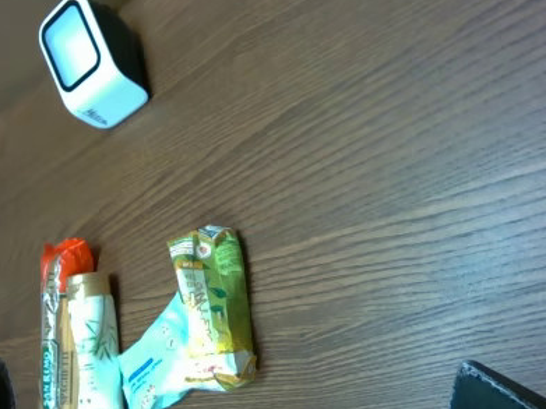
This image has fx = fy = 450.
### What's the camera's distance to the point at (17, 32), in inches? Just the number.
23.0

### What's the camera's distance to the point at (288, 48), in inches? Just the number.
16.7

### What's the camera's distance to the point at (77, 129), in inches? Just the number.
23.0

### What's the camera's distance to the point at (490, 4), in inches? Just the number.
13.3

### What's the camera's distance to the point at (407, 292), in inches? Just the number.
13.1

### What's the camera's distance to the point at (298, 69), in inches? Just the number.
16.3

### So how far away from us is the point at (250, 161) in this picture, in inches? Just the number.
16.7

